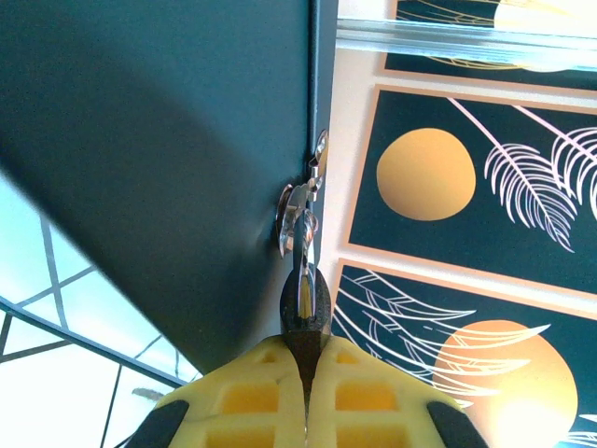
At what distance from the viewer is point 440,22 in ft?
2.19

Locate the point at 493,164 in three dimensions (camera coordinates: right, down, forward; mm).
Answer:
(357, -111, 664)

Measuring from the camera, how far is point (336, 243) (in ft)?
2.33

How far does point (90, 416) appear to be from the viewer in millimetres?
251

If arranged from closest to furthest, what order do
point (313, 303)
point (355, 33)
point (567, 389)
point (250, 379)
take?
point (250, 379)
point (313, 303)
point (567, 389)
point (355, 33)

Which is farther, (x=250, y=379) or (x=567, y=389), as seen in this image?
(x=567, y=389)

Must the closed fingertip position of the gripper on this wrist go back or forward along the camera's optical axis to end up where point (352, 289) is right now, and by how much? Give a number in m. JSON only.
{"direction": "forward", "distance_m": 0.600}

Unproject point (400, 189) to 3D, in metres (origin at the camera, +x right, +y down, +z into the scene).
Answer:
(0.196, -0.070, 0.695)

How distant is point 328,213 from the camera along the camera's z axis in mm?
717

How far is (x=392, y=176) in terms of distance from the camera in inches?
27.57

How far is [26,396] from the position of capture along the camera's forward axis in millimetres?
197

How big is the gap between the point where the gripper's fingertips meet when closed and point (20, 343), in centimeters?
17.3

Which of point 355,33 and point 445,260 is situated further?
point 355,33

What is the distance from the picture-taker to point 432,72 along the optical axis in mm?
703

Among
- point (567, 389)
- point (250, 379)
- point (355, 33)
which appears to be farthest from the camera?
point (355, 33)

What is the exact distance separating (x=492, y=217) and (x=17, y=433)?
69.0 cm

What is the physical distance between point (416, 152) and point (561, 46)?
29.7cm

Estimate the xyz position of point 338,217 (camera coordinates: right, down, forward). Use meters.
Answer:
(0.080, -0.016, 0.713)

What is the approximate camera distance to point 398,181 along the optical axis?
0.70m

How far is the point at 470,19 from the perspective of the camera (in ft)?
2.10

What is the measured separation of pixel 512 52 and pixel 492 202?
0.27 m

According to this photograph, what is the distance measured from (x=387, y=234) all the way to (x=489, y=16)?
0.41m

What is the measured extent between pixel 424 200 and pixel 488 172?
0.399ft

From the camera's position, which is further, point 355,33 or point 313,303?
point 355,33

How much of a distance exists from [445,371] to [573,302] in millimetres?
241

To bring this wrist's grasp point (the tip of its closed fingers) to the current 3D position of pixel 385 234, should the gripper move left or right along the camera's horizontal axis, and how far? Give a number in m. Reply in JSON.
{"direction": "right", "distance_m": 0.165}

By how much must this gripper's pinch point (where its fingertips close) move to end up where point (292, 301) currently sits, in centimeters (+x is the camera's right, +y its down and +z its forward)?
(-0.3, -1.5, 0.1)
